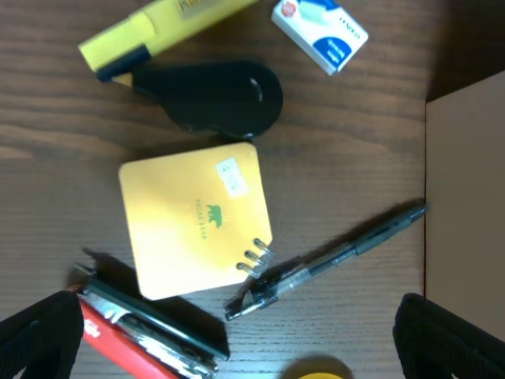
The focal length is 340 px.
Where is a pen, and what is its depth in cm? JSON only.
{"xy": [288, 275], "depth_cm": 21.0}
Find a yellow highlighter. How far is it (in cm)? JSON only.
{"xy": [168, 20], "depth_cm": 19.5}
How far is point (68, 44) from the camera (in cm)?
20.4
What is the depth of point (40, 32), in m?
0.20
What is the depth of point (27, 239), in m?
0.20
